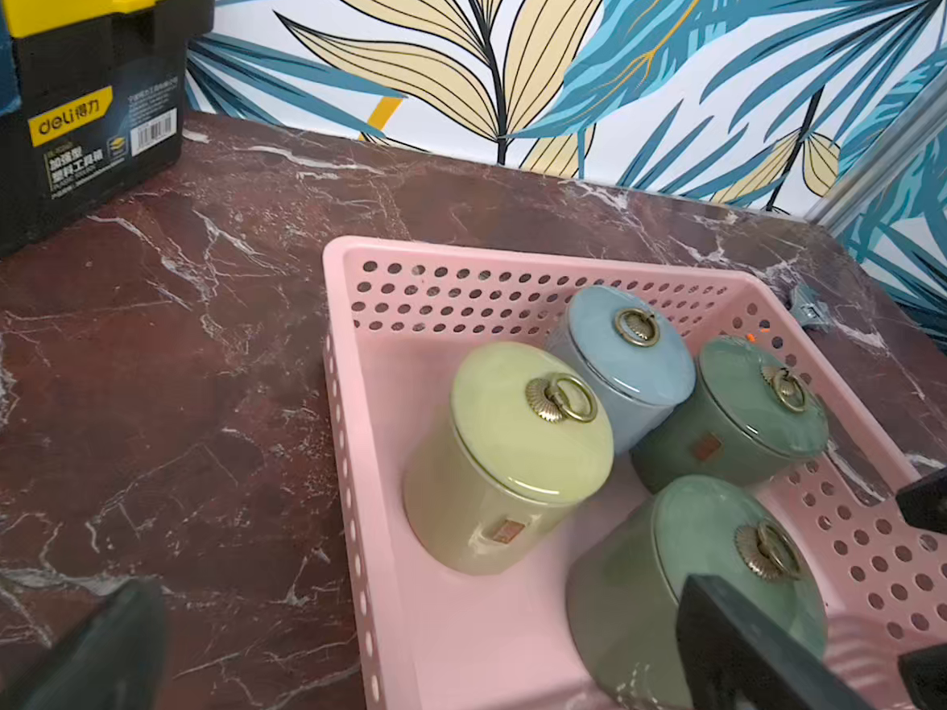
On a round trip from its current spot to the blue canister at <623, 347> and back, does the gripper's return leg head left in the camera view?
yes
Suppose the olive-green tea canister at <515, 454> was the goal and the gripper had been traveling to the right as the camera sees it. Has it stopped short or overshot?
stopped short
